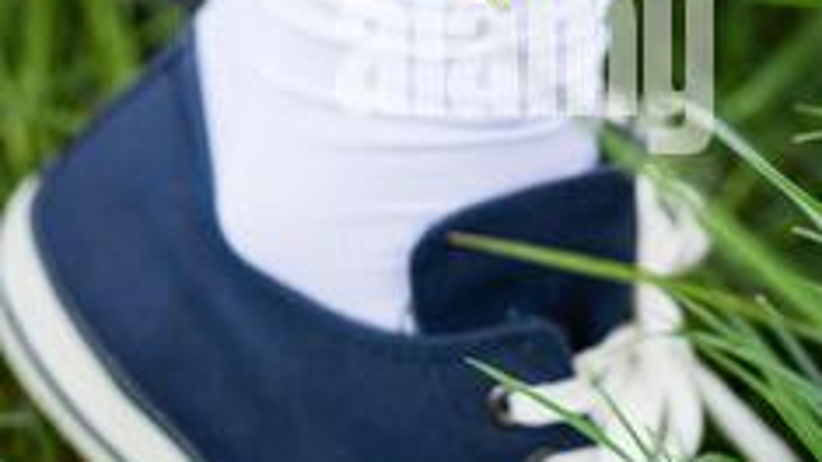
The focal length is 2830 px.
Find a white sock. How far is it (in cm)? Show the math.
Position in the image: (383, 96)
Edge pixels: (208, 131), (606, 47)
Size in pixels = √((606 − 208)² + (131 − 47)²) = 407 px
Real size ≈ 8.0 cm
Distance from the camera = focal length × real size ÷ size in pixels = 2830 × 8.0 ÷ 407 = 55.6 cm
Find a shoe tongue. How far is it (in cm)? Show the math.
Position in the image: (529, 285)
Edge pixels: (414, 295), (634, 229)
Size in pixels = √((634 − 414)² + (295 − 229)²) = 230 px
Real size ≈ 4.6 cm
Distance from the camera = focal length × real size ÷ size in pixels = 2830 × 4.6 ÷ 230 = 56.6 cm
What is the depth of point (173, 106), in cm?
59.9
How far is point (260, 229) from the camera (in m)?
0.574
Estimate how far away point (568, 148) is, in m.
0.580
